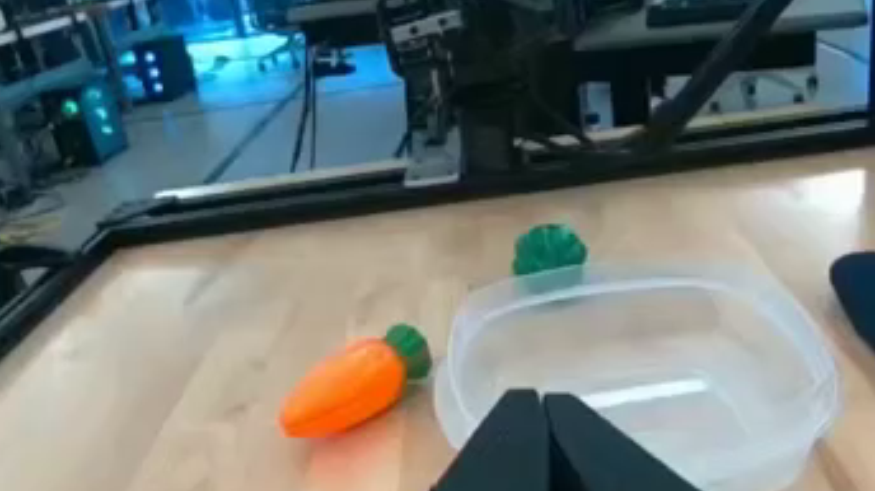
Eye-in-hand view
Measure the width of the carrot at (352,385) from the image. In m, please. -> Approximately 0.038 m
